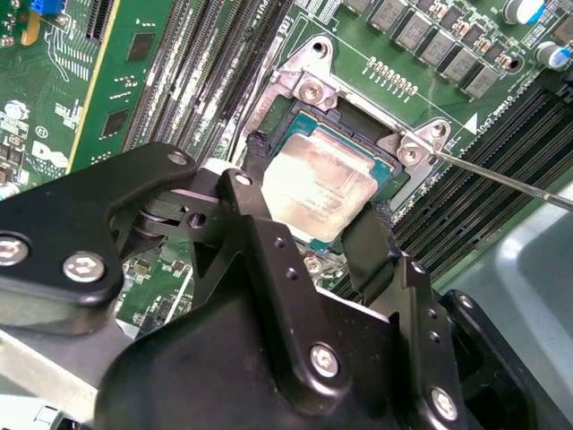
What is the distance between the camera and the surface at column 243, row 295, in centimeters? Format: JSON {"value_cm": 7.6}
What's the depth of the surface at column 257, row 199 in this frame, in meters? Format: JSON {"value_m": 0.104}
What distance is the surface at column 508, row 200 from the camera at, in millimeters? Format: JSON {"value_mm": 153}
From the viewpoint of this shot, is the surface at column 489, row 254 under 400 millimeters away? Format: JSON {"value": true}
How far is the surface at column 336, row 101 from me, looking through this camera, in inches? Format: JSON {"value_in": 5.2}
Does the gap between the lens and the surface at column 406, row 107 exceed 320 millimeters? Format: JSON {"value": false}
